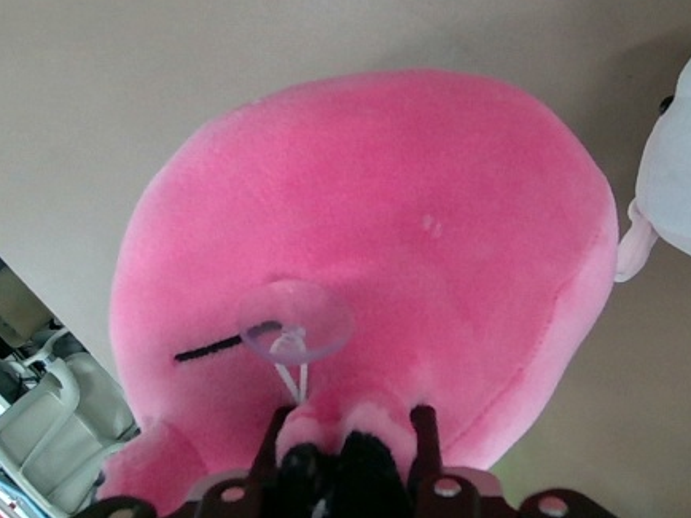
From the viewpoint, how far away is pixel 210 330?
0.169 meters

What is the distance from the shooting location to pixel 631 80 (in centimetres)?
39.1

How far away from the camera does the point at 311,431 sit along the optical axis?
0.137 meters

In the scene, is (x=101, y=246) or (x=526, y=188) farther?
(x=101, y=246)

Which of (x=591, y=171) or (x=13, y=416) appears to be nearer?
(x=591, y=171)

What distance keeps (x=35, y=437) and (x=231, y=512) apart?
2213 millimetres

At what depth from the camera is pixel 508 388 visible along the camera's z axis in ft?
0.569

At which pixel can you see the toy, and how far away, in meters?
[378,228], 0.167 meters

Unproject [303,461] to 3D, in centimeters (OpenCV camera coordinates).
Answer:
(-0.8, 4.1, 12.8)

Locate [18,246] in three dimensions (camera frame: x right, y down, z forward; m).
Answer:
(-0.577, -0.024, 1.136)

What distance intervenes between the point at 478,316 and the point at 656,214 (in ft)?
0.530

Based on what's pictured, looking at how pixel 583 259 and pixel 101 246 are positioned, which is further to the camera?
pixel 101 246

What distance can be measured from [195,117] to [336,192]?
0.533 metres

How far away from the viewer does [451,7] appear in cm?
42.8

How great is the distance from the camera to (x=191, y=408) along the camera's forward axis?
170mm

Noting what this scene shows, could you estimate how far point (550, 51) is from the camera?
40.9 cm

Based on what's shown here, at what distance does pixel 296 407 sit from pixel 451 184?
7.3 cm

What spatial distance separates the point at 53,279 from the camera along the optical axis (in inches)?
45.07

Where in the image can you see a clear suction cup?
(293, 322)
